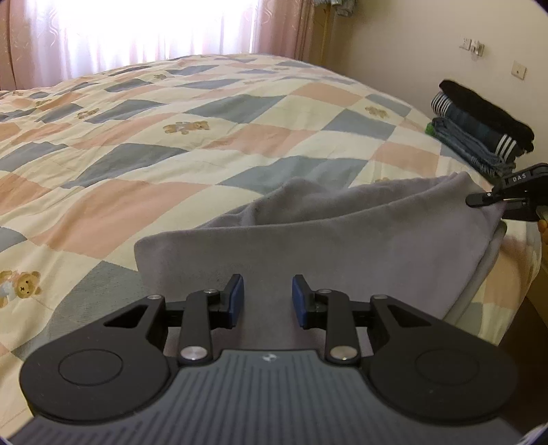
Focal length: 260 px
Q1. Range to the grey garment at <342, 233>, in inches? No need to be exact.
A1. 9 inches

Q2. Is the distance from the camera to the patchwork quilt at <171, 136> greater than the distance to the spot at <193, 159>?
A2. Yes

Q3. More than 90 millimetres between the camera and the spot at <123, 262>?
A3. Yes

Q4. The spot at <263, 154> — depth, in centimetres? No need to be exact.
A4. 39 centimetres

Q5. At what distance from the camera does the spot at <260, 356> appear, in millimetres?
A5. 61 millimetres

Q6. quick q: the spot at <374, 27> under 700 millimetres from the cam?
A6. No

